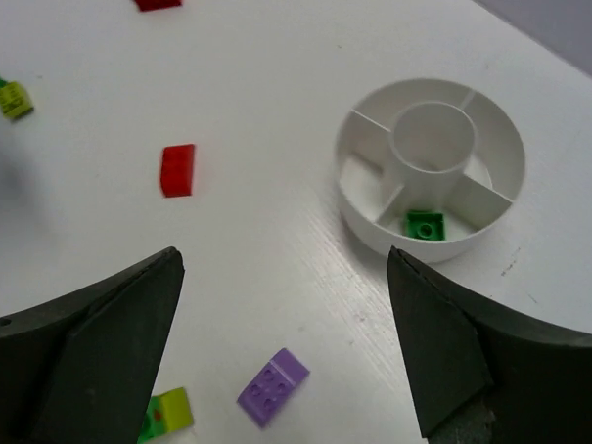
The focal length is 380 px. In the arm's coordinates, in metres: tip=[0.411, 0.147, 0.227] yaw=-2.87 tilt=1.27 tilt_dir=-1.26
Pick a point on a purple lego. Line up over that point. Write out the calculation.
Purple lego: pixel (262, 399)
Spot straight below the gripper: (327, 321)
Gap right in the image ≈ -0.054 m
Gap up in the image ≈ -0.067 m
Image right, in the arm's axes = (cos(yaw), sin(yaw)) = (cos(-2.87), sin(-2.87)) = (-0.963, -0.268)
Image up, in the arm's axes = (-sin(yaw), cos(yaw)) = (0.268, -0.963)
Move = gap right × image right + gap up × image up = -0.054 × (-0.963, -0.268) + (-0.067) × (0.268, -0.963) = (0.034, 0.079) m
Goal = tip + move = (0.411, 0.147) + (0.034, 0.079) = (0.445, 0.226) m
Distance to move = √(0.034² + 0.079²) = 0.086 m
Lined up already (within 0.02 m)? 0.086 ≥ 0.02, so no
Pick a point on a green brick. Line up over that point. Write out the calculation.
Green brick: pixel (423, 226)
Spot straight below the gripper: (327, 321)
Gap right in the image ≈ 0.088 m
Gap up in the image ≈ 0.073 m
Image right, in the arm's axes = (cos(yaw), sin(yaw)) = (cos(-2.87), sin(-2.87)) = (-0.963, -0.268)
Image up, in the arm's axes = (-sin(yaw), cos(yaw)) = (0.268, -0.963)
Move = gap right × image right + gap up × image up = 0.088 × (-0.963, -0.268) + 0.073 × (0.268, -0.963) = (-0.065, -0.094) m
Goal = tip + move = (0.411, 0.147) + (-0.065, -0.094) = (0.346, 0.053) m
Distance to move = √((-0.065)² + (-0.094)²) = 0.114 m
Lined up already (within 0.02 m)? 0.114 ≥ 0.02, so no
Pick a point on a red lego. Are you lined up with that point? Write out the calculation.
Red lego: pixel (177, 159)
Spot straight below the gripper: (327, 321)
Gap right in the image ≈ -0.159 m
Gap up in the image ≈ 0.170 m
Image right, in the arm's axes = (cos(yaw), sin(yaw)) = (cos(-2.87), sin(-2.87)) = (-0.963, -0.268)
Image up, in the arm's axes = (-sin(yaw), cos(yaw)) = (0.268, -0.963)
Move = gap right × image right + gap up × image up = -0.159 × (-0.963, -0.268) + 0.170 × (0.268, -0.963) = (0.199, -0.121) m
Goal = tip + move = (0.411, 0.147) + (0.199, -0.121) = (0.610, 0.026) m
Distance to move = √(0.199² + (-0.121)²) = 0.233 m
Lined up (within 0.02 m)? 0.233 ≥ 0.02, so no
